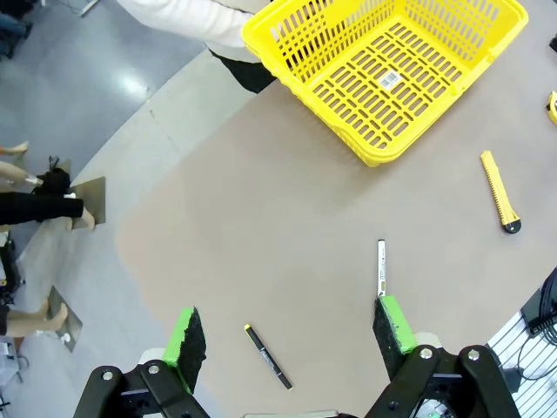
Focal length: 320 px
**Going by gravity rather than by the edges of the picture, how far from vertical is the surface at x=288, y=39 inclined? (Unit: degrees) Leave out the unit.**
8

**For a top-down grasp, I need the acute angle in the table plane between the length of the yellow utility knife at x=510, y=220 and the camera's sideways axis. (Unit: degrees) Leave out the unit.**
71

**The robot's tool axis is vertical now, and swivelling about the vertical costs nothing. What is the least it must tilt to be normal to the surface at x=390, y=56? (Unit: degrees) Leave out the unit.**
5

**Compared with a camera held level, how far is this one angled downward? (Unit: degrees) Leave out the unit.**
75

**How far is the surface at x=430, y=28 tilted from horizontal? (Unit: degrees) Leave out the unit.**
80

